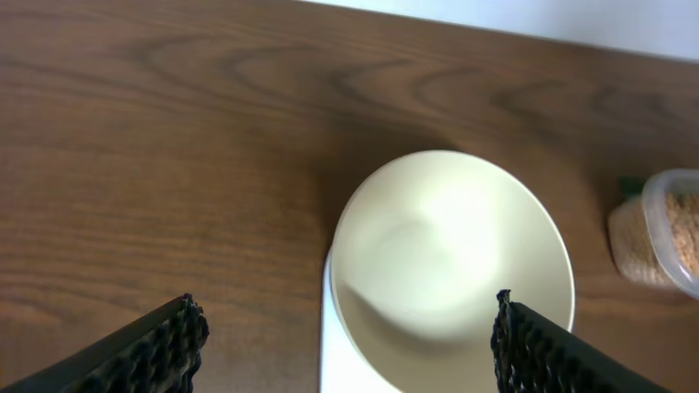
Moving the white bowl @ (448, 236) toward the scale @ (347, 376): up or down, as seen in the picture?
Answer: Down
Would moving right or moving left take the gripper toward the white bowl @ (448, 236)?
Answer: Right
